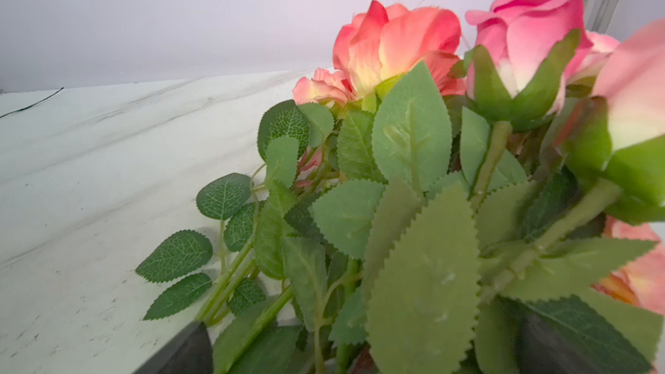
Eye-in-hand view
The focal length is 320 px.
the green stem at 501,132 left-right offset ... Right by 5.3 cm.
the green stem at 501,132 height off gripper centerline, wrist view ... Up by 4.2 cm.
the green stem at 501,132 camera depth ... 12.0 cm.
